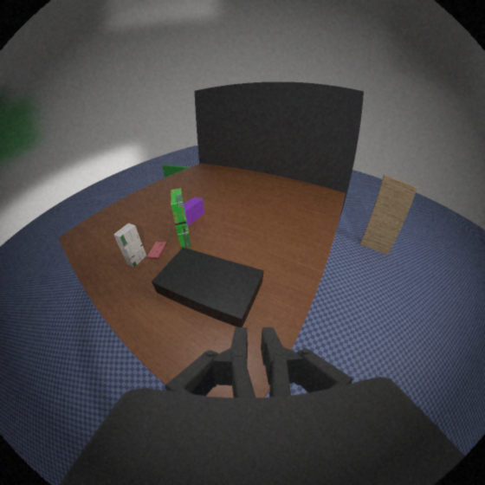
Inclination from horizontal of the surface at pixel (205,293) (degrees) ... 0 deg
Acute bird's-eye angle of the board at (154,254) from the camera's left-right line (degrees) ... 87 deg
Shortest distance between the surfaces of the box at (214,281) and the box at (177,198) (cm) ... 5.0 cm
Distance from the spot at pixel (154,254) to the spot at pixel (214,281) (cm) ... 23.7 cm
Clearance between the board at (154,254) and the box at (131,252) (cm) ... 1.1 cm
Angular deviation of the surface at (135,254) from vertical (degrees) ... 0 deg
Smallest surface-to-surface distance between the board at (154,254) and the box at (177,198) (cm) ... 4.5 cm
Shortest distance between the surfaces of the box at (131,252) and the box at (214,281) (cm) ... 12.6 cm
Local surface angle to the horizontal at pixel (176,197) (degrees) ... 0 deg
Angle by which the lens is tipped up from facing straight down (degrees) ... 52 deg
